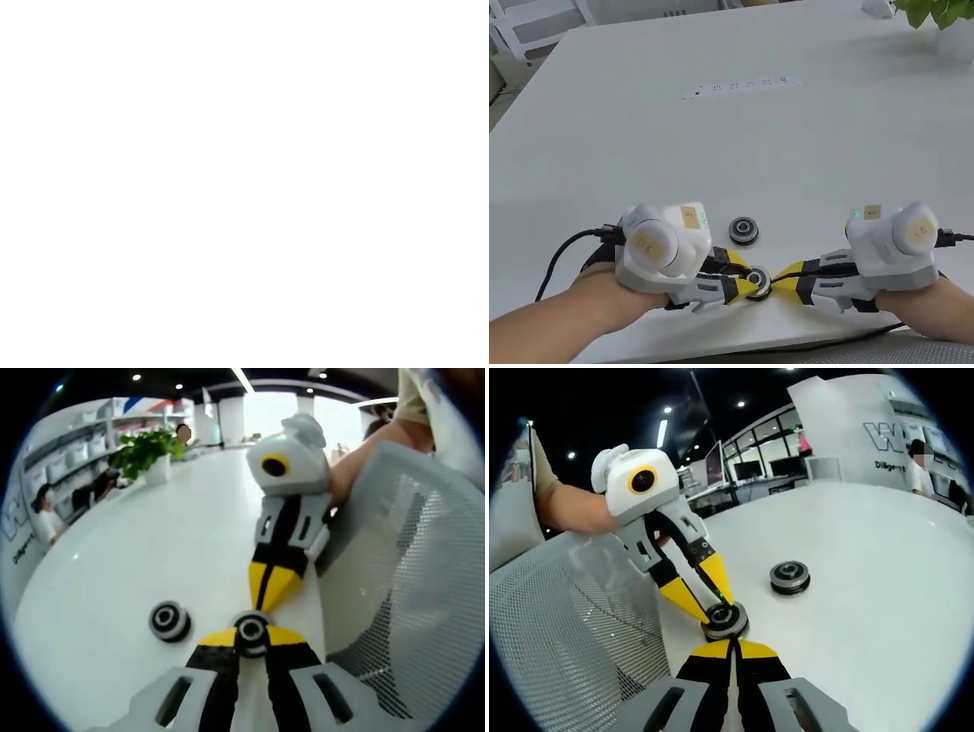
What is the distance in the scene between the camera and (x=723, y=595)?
13.8cm

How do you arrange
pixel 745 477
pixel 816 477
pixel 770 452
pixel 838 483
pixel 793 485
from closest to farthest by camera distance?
pixel 838 483, pixel 816 477, pixel 793 485, pixel 745 477, pixel 770 452

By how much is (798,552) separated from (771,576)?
85mm

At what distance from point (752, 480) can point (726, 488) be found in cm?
188.0

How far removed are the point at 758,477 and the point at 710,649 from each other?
275.0 cm

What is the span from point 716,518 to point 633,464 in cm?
49.7

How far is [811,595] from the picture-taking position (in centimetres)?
14.6

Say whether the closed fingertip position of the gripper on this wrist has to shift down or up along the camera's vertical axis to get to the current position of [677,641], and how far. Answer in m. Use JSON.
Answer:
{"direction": "down", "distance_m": 0.019}

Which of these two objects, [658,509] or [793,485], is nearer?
[658,509]

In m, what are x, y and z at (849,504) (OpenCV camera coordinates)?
(0.354, -0.173, 0.369)

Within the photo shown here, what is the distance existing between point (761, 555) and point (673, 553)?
22.9cm

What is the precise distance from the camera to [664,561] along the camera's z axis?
0.13 meters

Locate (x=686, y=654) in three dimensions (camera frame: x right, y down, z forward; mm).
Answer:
(-43, 86, 124)

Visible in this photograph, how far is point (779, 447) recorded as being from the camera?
2641 mm

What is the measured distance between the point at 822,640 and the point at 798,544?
17.4 cm

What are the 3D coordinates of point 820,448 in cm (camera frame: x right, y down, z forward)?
(121.3, -156.2, 157.7)

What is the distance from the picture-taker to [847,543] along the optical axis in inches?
8.04

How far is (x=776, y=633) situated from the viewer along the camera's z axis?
12.2cm

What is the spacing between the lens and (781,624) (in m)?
0.13

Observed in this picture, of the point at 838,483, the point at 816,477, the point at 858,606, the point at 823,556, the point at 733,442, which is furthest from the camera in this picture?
the point at 733,442

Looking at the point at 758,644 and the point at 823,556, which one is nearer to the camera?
the point at 758,644

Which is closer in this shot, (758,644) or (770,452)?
(758,644)

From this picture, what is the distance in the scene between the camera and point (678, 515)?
5.48 inches

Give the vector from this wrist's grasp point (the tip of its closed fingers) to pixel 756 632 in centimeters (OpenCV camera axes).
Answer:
(1.6, 0.1, 0.5)

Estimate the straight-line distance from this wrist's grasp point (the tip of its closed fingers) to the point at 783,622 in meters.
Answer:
0.04

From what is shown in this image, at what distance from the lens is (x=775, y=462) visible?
104.57 inches

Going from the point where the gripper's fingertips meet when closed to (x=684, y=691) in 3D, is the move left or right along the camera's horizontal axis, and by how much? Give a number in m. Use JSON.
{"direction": "left", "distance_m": 0.022}
